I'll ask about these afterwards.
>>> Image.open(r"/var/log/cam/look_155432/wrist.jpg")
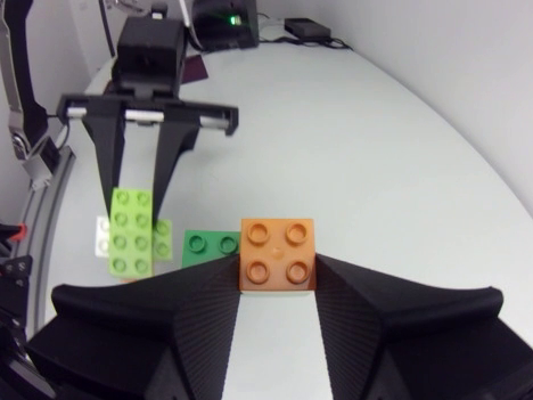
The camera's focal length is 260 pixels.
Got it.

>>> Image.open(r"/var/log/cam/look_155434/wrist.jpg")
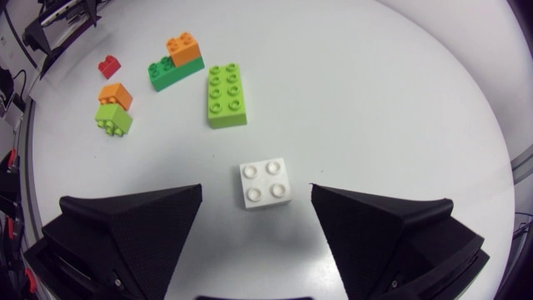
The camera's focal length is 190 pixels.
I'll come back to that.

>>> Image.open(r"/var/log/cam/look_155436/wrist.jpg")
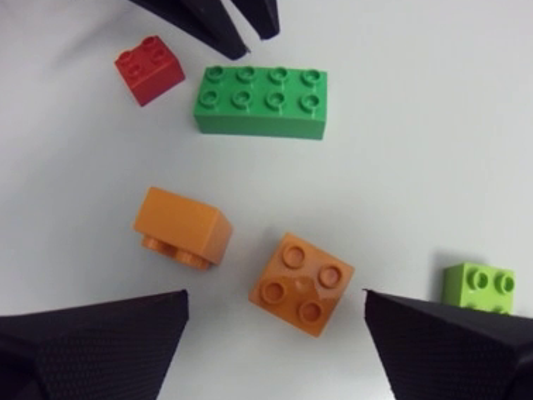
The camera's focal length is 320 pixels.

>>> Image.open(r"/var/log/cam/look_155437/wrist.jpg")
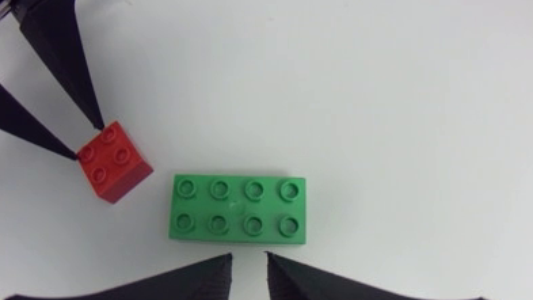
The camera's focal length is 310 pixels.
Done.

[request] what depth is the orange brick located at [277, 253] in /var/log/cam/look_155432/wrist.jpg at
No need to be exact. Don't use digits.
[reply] Eleven centimetres.
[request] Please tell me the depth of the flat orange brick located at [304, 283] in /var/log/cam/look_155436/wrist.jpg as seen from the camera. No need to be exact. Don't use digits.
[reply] Twelve centimetres.
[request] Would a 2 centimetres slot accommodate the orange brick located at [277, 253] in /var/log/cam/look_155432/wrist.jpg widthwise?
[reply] No.
